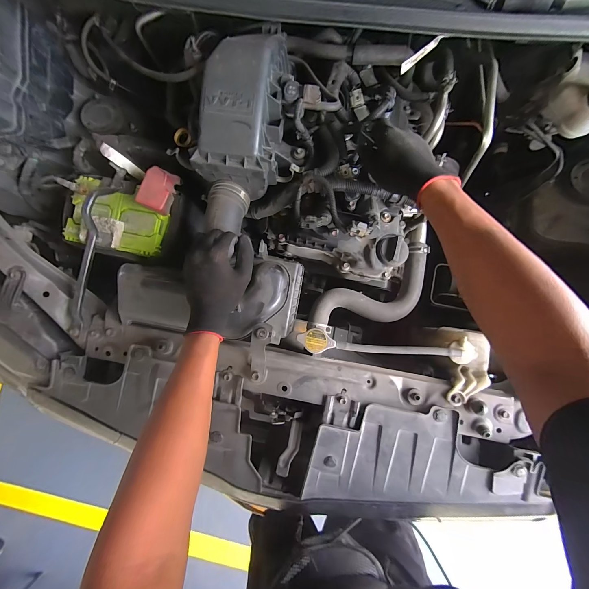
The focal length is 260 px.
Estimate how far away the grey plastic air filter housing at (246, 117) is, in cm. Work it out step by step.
Edge pixels: (252, 33), (252, 200)
Actual size ~ 27.1 cm
Size in the image = 200 - 33 = 167 px
Distance = focal length * actual size / size in the image = 260 * 27.1 / 167 = 42.2 cm
